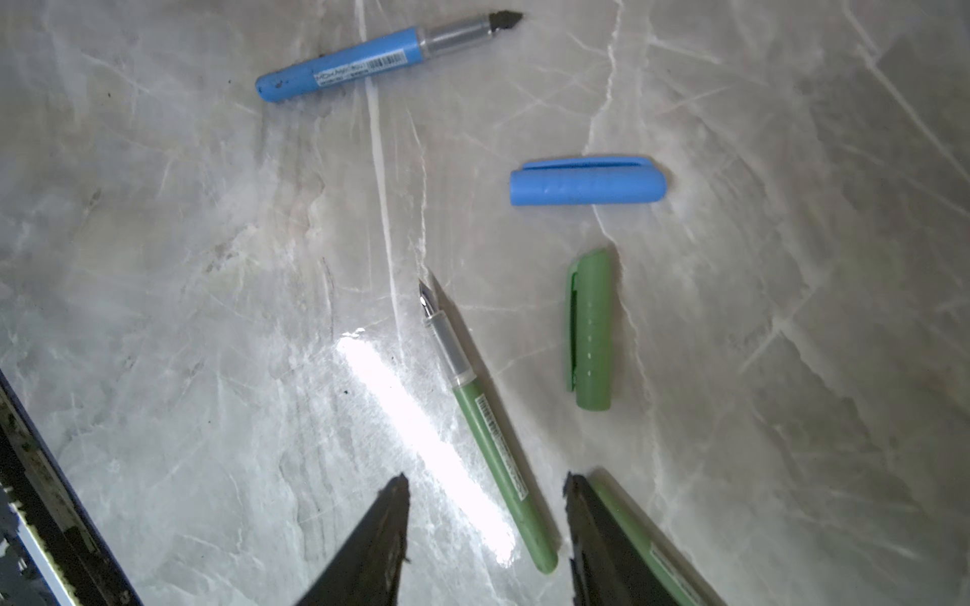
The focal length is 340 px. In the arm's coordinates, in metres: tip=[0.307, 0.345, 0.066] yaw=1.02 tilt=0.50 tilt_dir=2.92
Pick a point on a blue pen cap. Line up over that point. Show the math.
Blue pen cap: pixel (604, 180)
Where the gripper would land: (500, 431)
Offset right in the picture ≈ 0.040 m
Offset up in the picture ≈ 0.093 m
Picture right, in the arm's axes = (cos(yaw), sin(yaw)) = (cos(1.02), sin(1.02)) = (0.523, 0.852)
Picture up, in the arm's axes = (-sin(yaw), cos(yaw)) = (-0.852, 0.523)
Move = offset right × picture right + offset up × picture up = 0.040 × (0.523, 0.852) + 0.093 × (-0.852, 0.523) = (-0.058, 0.083) m
New position = tip + move = (0.307, 0.345) + (-0.058, 0.083) = (0.249, 0.428) m
Distance to move = √((-0.058)² + 0.083²) = 0.101 m
Already lined up (within 0.02 m)? 0.101 ≥ 0.02, so no
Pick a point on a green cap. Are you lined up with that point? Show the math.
Green cap: pixel (591, 272)
Where the gripper would land: (500, 431)
Offset right in the picture ≈ 0.036 m
Offset up in the picture ≈ 0.061 m
Picture right, in the arm's axes = (cos(yaw), sin(yaw)) = (cos(1.02), sin(1.02)) = (0.523, 0.852)
Picture up, in the arm's axes = (-sin(yaw), cos(yaw)) = (-0.852, 0.523)
Move = offset right × picture right + offset up × picture up = 0.036 × (0.523, 0.852) + 0.061 × (-0.852, 0.523) = (-0.033, 0.063) m
New position = tip + move = (0.307, 0.345) + (-0.033, 0.063) = (0.274, 0.408) m
Distance to move = √((-0.033)² + 0.063²) = 0.071 m
Lined up (within 0.02 m)? 0.071 ≥ 0.02, so no
